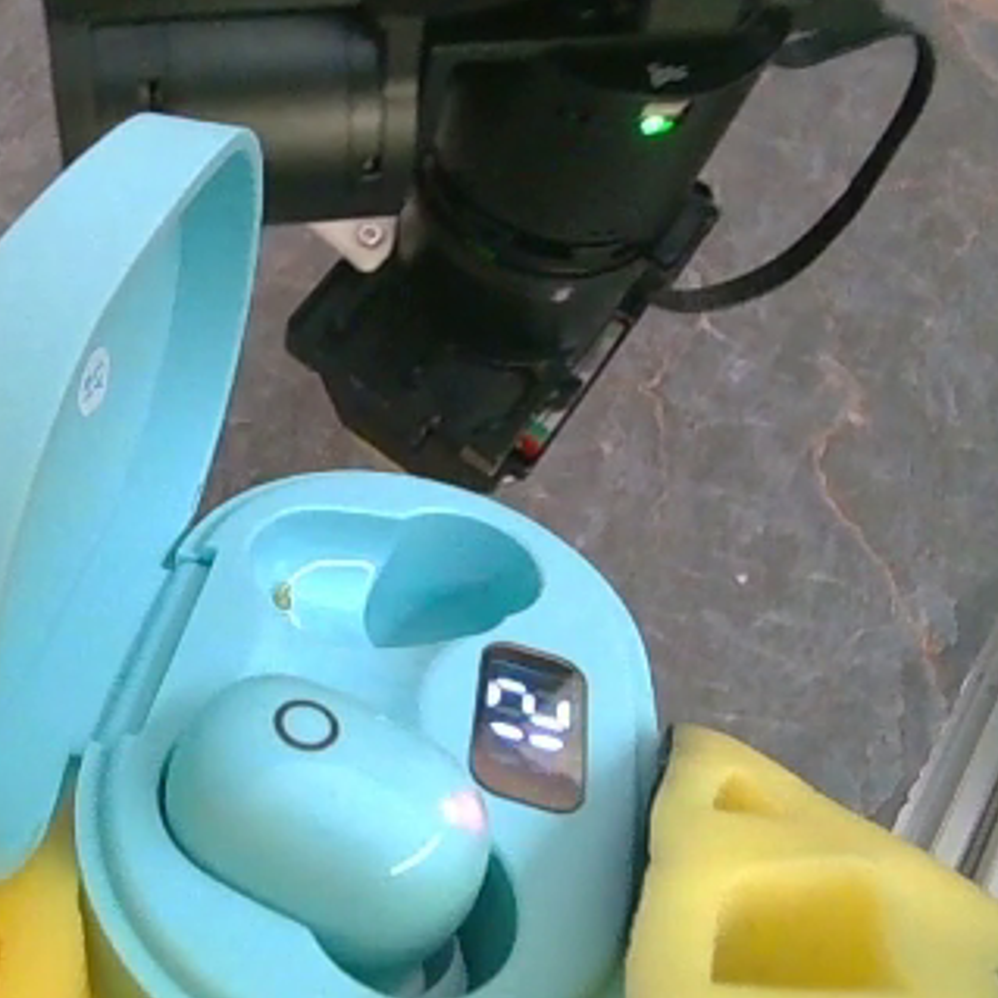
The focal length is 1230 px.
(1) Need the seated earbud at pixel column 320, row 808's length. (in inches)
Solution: Best guess, 0.8 inches.
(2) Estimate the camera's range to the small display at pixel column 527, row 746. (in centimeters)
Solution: 8.7 centimeters or so.
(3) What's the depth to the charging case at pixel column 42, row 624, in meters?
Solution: Its depth is about 0.082 meters.
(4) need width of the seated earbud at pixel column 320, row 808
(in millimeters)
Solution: I'd say 13 millimeters.
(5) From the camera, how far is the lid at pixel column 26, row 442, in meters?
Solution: Somewhere near 0.059 meters.
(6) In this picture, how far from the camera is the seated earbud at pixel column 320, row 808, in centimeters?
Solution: Roughly 7.2 centimeters.
